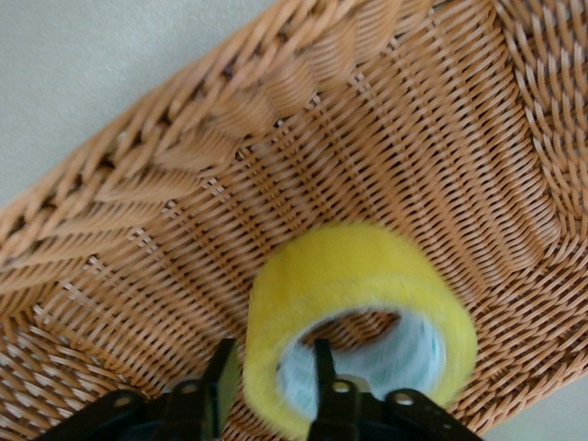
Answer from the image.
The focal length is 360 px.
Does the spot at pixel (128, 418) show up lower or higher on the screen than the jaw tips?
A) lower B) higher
A
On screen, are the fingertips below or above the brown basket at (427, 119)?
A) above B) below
B
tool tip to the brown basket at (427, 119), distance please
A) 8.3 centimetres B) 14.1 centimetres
B
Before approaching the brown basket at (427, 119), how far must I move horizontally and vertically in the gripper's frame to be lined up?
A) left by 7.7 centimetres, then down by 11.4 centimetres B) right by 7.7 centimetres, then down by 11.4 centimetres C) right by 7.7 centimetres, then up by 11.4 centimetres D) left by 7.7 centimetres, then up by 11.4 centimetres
C
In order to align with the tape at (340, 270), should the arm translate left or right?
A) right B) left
A
